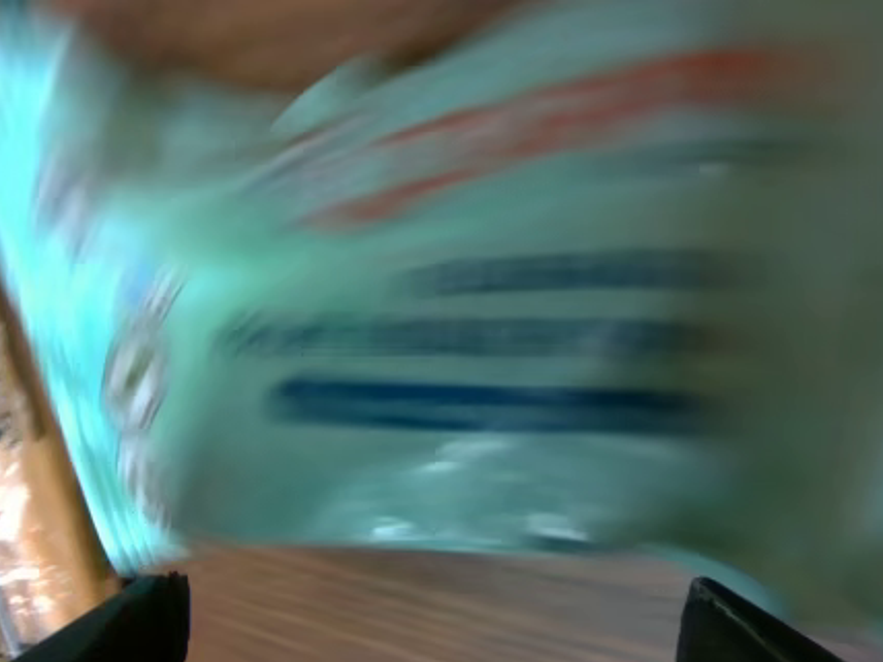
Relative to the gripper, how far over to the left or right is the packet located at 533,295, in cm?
1.5 right
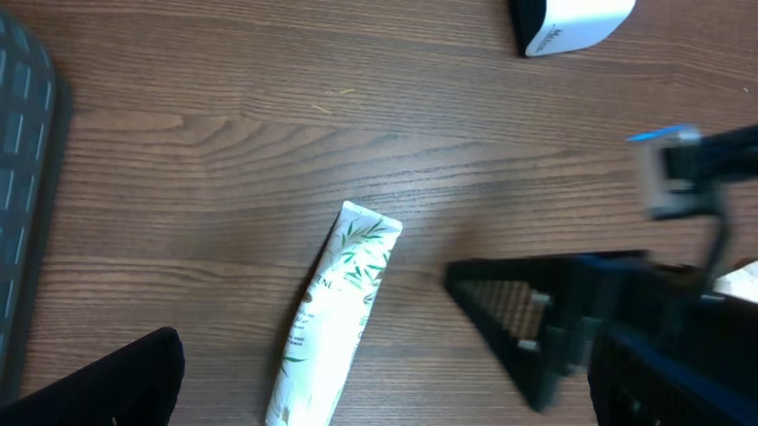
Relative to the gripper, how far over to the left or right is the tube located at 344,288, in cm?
2.8 left
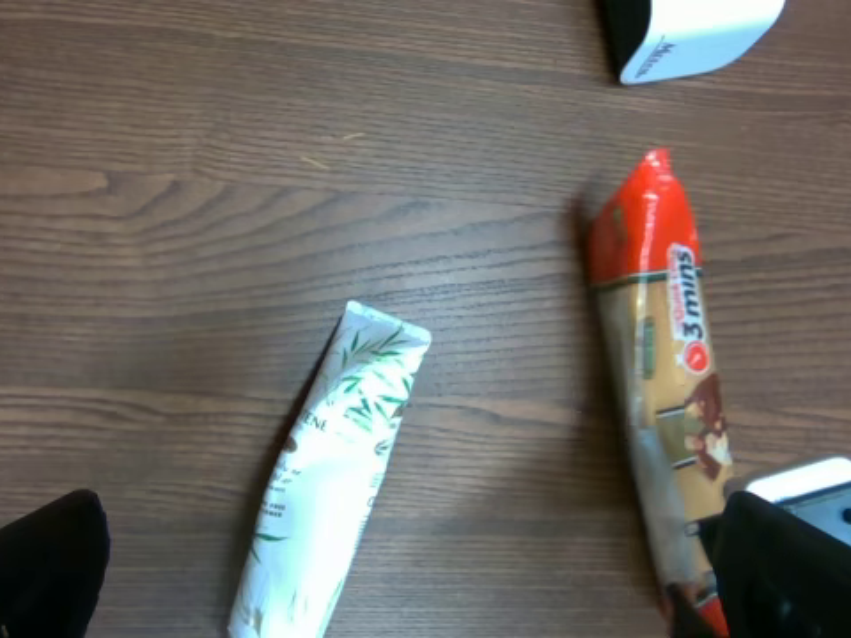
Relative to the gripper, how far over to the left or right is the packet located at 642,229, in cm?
12.5 right
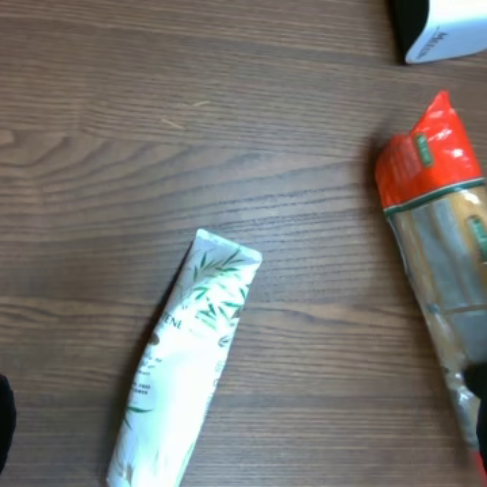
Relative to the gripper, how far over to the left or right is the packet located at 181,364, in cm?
3.9 left
